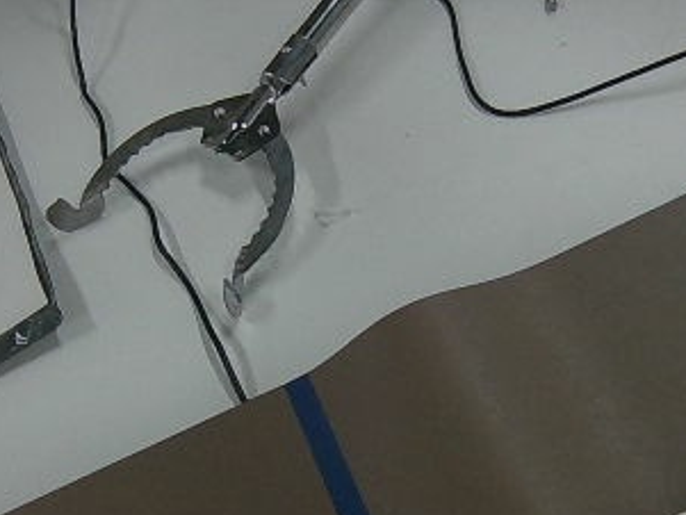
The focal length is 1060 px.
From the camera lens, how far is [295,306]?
558mm

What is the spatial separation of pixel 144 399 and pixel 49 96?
0.27 m

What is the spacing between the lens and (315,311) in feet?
1.81

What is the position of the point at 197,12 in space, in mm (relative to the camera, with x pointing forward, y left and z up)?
(739, 98, 165)

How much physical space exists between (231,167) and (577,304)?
11.85 inches

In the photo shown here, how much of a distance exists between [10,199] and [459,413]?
0.39 meters

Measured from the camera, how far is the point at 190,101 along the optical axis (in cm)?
68.4

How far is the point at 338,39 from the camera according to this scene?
0.68 meters

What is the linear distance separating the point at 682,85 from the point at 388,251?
7.40 inches

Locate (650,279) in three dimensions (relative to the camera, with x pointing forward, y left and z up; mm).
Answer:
(383, -112, -8)

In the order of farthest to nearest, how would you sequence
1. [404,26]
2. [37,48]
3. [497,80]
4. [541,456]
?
[37,48]
[404,26]
[497,80]
[541,456]

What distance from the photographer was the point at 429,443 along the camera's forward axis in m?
0.36

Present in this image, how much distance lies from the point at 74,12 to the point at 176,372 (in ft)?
1.05

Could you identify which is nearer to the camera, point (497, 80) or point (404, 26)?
point (497, 80)

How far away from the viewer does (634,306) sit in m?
0.38

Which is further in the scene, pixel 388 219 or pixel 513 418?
pixel 388 219

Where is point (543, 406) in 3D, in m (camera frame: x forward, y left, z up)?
(0.362, -0.070, -0.052)

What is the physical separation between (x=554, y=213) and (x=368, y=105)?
144 mm

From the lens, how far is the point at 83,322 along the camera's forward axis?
589 mm

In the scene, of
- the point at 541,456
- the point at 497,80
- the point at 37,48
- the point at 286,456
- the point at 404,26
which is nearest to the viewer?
the point at 541,456

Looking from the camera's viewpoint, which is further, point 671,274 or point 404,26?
point 404,26

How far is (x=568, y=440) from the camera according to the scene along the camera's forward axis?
35.2 cm

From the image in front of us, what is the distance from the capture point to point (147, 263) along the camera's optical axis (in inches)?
23.84
